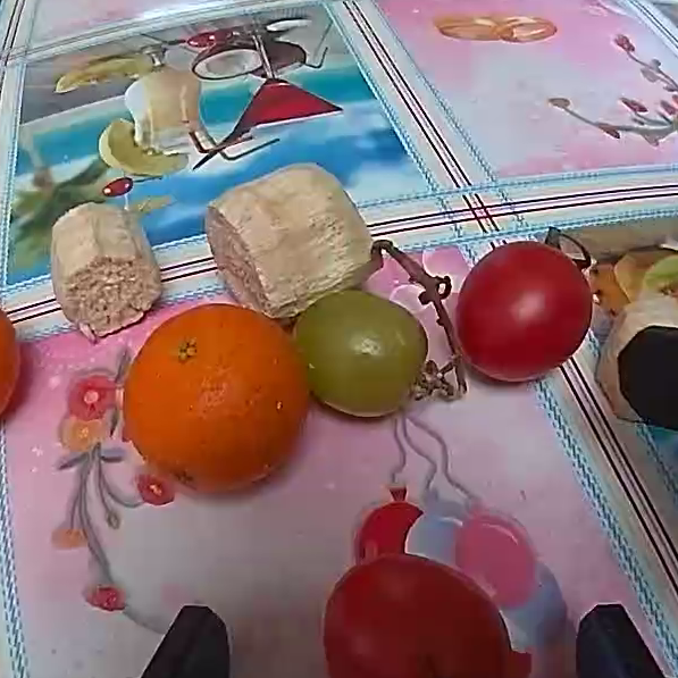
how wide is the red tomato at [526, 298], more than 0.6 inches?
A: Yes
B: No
A
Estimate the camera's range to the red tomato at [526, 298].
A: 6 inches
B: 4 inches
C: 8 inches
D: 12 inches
A
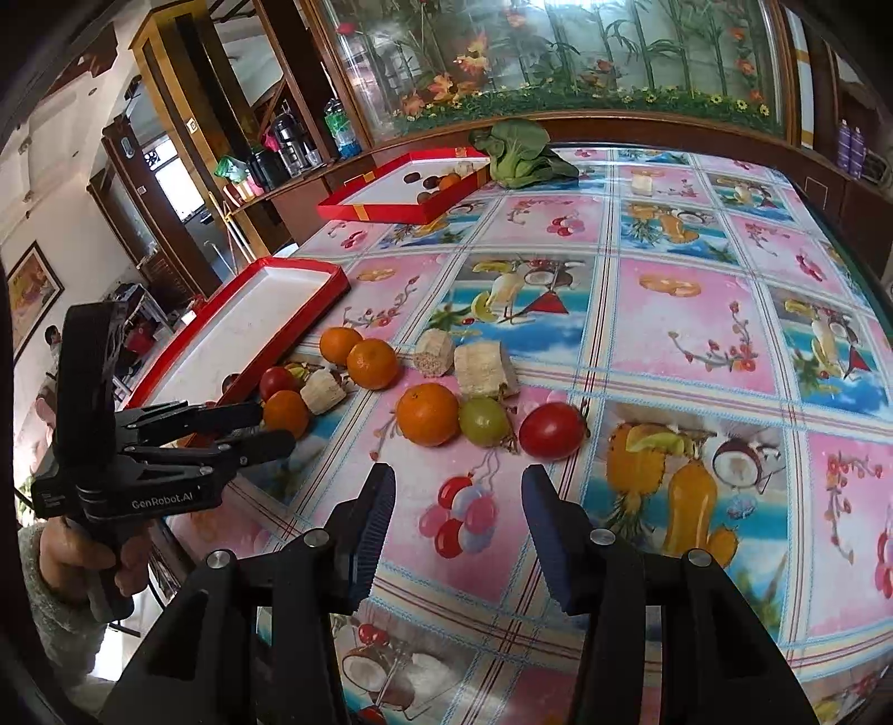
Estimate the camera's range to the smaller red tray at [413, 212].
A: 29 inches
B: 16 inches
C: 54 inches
B
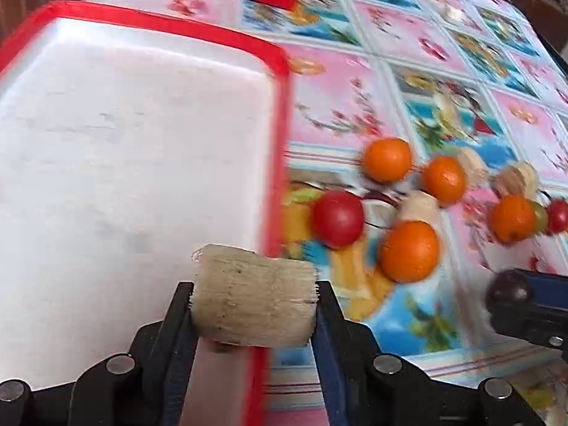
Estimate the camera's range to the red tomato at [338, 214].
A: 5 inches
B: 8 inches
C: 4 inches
B
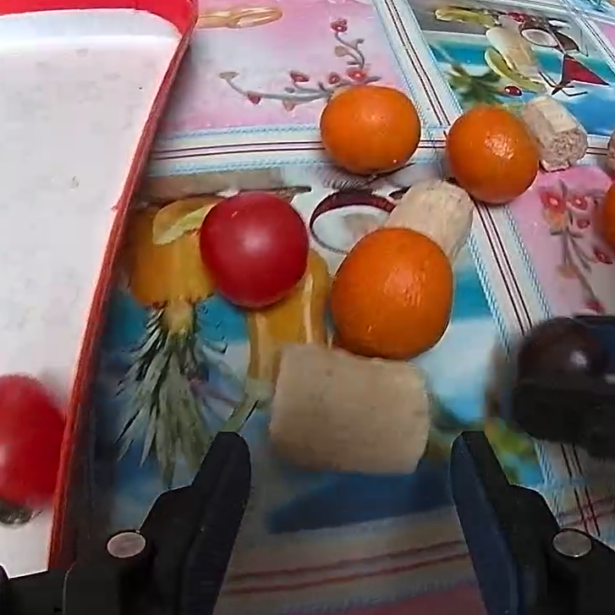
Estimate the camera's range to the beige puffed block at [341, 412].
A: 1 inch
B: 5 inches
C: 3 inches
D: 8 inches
B
